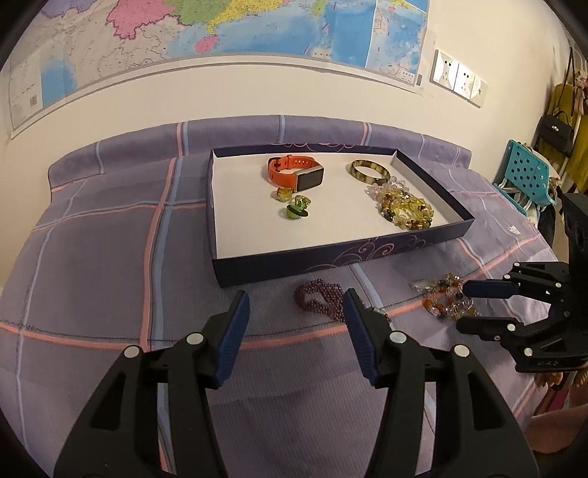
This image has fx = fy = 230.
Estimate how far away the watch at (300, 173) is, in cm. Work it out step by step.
Real size ~ 6.4 cm
Endpoints: (267, 170), (322, 175)
Size in the image = sqrt((322 - 267)**2 + (175 - 170)**2) = 55 px
Depth = focal length * real size / size in the image = 230 * 6.4 / 55 = 26.8 cm
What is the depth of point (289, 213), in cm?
21.7
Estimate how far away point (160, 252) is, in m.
0.169
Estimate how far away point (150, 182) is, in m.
0.238
